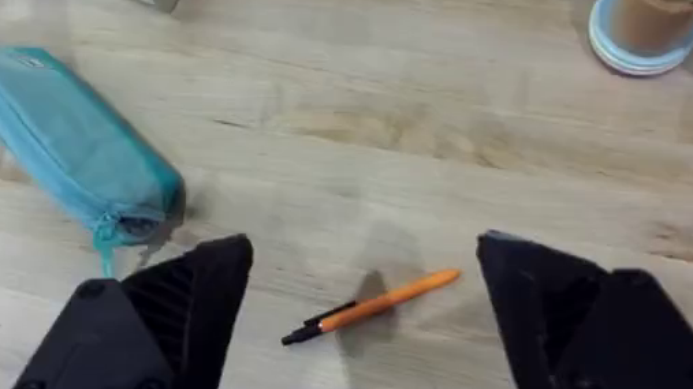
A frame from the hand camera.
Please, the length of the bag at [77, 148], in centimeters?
21 centimeters
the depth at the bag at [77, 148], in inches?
14 inches
